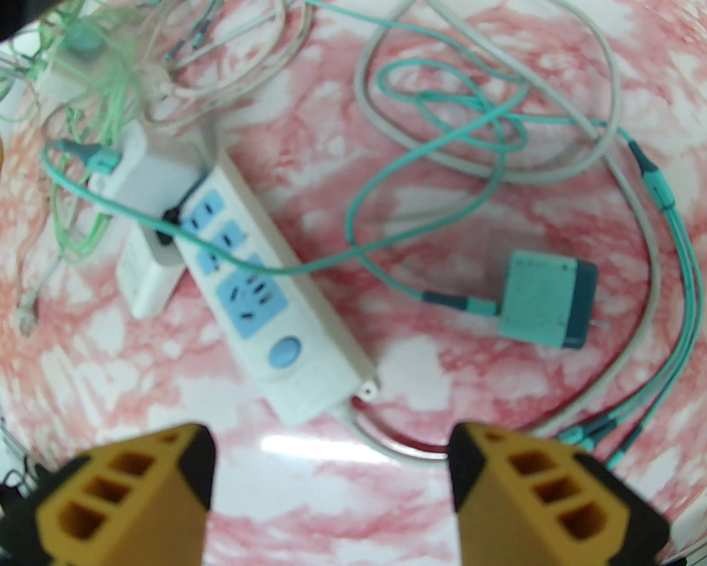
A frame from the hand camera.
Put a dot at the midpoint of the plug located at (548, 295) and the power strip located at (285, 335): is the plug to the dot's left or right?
Right.
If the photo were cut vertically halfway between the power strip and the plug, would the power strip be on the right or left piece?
Left.
